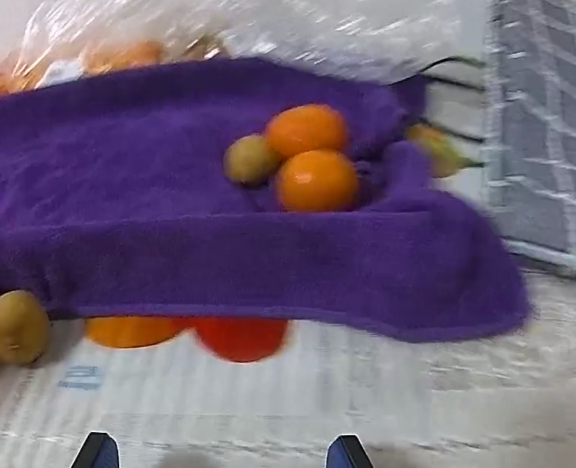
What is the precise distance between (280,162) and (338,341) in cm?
10.4

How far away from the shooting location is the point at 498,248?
167 mm

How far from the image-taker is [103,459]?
9.1 centimetres

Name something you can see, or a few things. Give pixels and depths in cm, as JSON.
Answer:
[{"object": "pale green fruit", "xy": [251, 161], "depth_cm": 22.8}, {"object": "worktop", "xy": [227, 415], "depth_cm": 14.0}, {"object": "purple terry towel", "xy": [181, 201], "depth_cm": 22.9}]

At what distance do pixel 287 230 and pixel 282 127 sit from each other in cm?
9.3

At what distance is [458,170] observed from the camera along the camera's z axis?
0.259 meters

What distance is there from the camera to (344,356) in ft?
0.518

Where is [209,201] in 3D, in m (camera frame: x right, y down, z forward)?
(-0.037, -0.016, 0.227)

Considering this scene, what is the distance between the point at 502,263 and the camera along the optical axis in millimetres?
166

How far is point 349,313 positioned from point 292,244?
0.032 meters

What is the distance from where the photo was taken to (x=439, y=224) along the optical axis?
0.154 meters

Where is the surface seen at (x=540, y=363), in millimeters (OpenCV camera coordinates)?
(93, 42, 149)

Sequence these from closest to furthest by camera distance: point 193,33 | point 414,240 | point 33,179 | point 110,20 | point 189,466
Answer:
1. point 189,466
2. point 414,240
3. point 33,179
4. point 193,33
5. point 110,20

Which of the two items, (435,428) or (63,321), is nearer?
(435,428)

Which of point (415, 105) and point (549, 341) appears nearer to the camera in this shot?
point (549, 341)

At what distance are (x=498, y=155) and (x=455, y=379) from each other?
13.6cm

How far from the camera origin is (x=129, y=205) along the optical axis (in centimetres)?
23.1

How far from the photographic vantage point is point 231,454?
0.420ft
